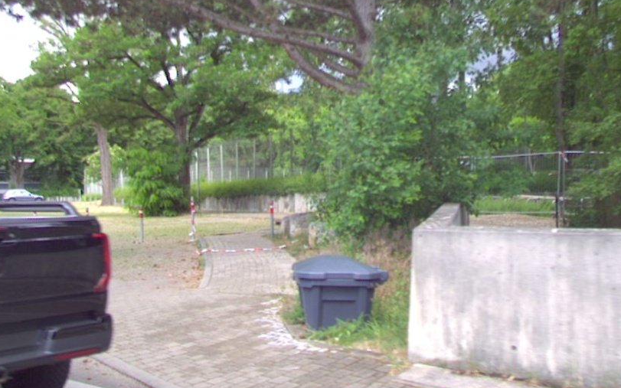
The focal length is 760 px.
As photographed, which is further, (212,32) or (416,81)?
(212,32)

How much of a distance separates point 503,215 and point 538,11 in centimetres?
580

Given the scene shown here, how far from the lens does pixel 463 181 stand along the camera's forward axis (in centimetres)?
1147

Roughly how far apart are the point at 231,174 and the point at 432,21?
33275 mm

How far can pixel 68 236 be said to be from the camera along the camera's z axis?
3984 mm

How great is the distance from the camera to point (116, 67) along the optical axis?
106 ft

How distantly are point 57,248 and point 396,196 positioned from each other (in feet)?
20.9

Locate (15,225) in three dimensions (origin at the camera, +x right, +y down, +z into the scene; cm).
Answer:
(-150, 16, 387)

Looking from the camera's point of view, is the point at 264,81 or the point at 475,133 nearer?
the point at 475,133

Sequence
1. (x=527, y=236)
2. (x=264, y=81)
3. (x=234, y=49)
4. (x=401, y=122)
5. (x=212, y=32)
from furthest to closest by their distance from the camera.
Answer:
(x=212, y=32), (x=234, y=49), (x=264, y=81), (x=401, y=122), (x=527, y=236)

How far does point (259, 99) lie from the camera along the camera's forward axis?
31.6m

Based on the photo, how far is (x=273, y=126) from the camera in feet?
122

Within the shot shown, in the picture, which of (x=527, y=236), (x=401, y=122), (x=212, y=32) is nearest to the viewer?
(x=527, y=236)

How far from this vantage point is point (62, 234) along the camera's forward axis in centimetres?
402

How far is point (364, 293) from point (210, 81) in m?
27.6

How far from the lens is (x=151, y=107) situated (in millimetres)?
35479

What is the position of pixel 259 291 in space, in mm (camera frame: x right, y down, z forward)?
(-626, 1159, 9268)

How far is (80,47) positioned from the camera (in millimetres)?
31297

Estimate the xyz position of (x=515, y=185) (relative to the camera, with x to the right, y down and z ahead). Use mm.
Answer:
(3290, -127, 12312)

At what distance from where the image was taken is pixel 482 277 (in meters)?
5.41

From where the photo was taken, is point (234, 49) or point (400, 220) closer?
point (400, 220)

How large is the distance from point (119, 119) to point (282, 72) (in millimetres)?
9572

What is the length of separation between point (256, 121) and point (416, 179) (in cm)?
2270
